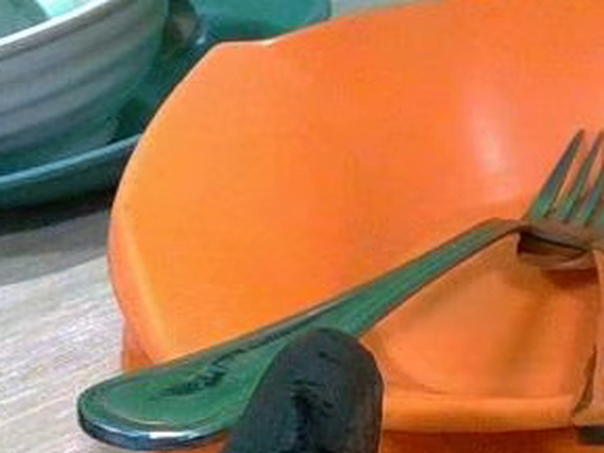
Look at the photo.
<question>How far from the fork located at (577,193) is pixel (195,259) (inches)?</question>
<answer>They're about 3.9 inches apart.</answer>
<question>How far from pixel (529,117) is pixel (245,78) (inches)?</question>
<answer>They're about 3.1 inches apart.</answer>
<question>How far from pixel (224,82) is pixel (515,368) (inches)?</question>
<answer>They're about 4.3 inches apart.</answer>
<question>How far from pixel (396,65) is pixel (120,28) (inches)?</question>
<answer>They're about 4.7 inches apart.</answer>
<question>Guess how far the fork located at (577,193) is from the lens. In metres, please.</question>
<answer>About 0.217 metres.</answer>
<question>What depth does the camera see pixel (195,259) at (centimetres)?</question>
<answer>That's 18.9 centimetres.</answer>
